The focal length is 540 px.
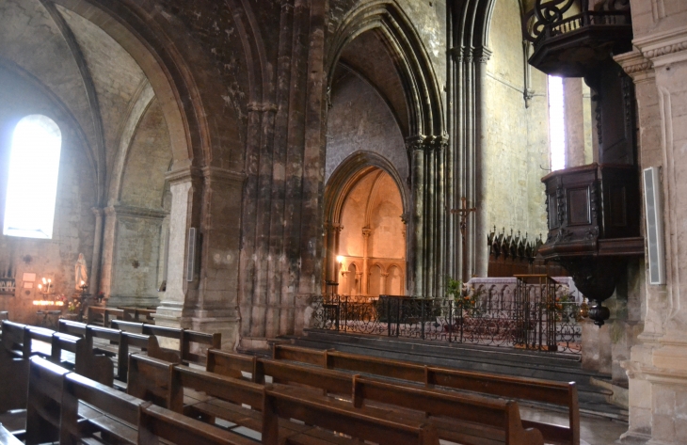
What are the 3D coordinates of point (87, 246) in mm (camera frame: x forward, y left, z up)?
(17547, 8248, -790)

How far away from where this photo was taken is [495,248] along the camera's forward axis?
1841cm

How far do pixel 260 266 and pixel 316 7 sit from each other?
604 centimetres

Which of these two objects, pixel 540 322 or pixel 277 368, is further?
pixel 540 322

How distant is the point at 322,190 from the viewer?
40.3ft

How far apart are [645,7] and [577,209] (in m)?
2.02

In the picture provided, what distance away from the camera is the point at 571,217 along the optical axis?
5.82 metres

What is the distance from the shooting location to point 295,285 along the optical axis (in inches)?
462

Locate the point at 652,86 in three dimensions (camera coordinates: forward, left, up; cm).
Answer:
(520, -296, 131)

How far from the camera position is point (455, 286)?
1411 cm

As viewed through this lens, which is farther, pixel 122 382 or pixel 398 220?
pixel 398 220

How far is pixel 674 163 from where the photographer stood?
4.82m

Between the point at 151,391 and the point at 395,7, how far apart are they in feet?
48.6

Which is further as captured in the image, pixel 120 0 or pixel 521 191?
pixel 521 191

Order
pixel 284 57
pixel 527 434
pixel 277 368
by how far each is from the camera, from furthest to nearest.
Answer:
1. pixel 284 57
2. pixel 277 368
3. pixel 527 434

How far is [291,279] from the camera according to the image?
11.7 metres

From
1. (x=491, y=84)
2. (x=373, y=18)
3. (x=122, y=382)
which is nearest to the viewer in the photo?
(x=122, y=382)

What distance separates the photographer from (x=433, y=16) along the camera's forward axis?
18.2m

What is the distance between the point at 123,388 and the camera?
5449 millimetres

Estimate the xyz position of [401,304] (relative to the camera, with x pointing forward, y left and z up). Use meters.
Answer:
(11.88, -1.26, -1.79)

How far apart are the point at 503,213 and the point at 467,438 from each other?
1735cm

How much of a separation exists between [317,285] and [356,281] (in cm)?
1316

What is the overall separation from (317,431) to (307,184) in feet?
28.6
